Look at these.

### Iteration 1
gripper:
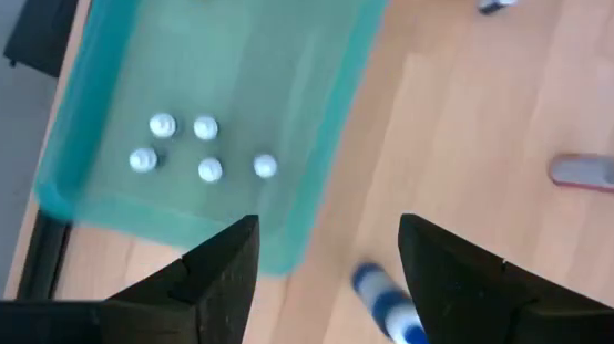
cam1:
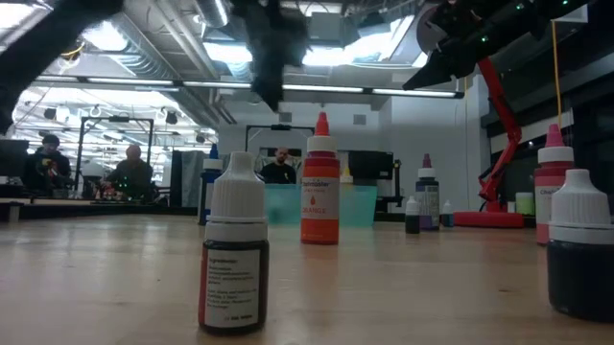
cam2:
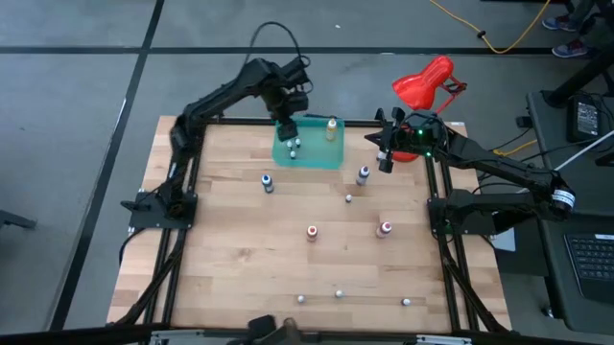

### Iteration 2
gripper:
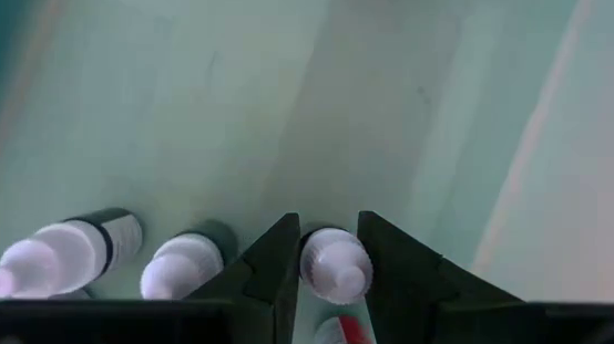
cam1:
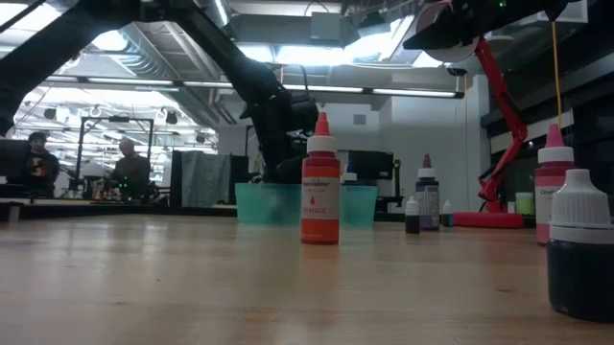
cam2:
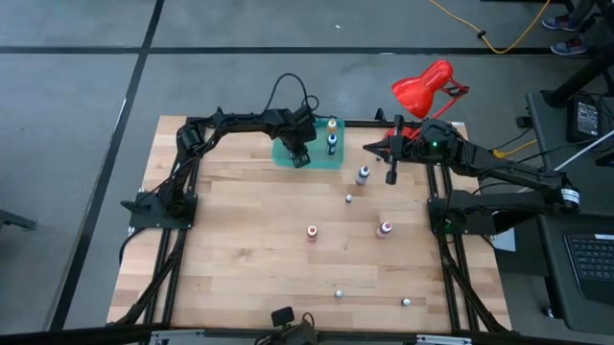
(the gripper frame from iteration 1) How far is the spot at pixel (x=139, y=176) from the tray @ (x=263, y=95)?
127 mm

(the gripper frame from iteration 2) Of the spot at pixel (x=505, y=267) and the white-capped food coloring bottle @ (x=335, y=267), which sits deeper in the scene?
The spot at pixel (x=505, y=267)

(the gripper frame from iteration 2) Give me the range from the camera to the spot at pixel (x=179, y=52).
126 mm

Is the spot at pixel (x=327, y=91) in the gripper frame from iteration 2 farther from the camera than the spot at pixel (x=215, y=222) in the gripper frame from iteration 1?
Nope

